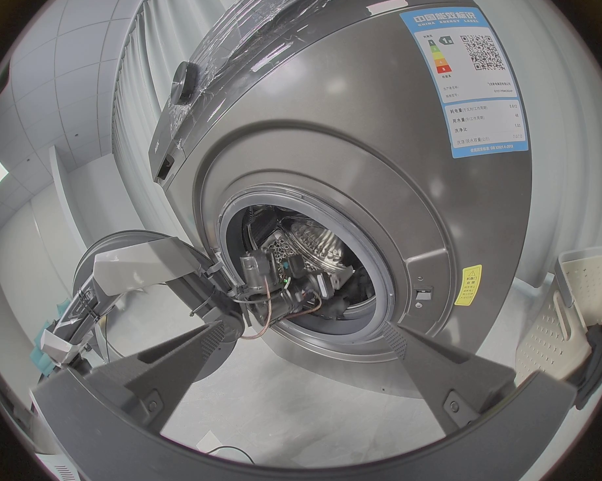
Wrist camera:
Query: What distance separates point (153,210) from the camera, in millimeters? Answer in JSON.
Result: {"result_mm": 1845}
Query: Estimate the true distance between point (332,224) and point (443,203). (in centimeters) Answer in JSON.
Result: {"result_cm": 10.3}
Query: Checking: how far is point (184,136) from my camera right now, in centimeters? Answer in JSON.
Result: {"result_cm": 19.7}
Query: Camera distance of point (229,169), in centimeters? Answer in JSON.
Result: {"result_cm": 20.7}
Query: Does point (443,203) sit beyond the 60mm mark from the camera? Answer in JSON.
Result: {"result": true}
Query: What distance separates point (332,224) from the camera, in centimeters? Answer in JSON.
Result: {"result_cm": 17.2}
